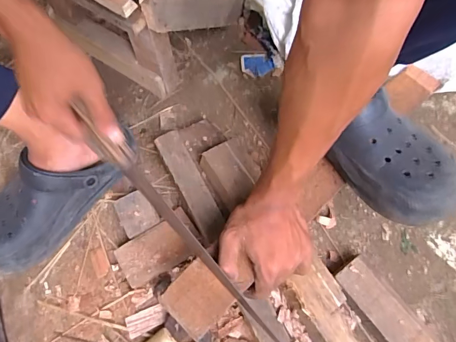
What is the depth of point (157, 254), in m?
0.544
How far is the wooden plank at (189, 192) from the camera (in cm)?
57.4
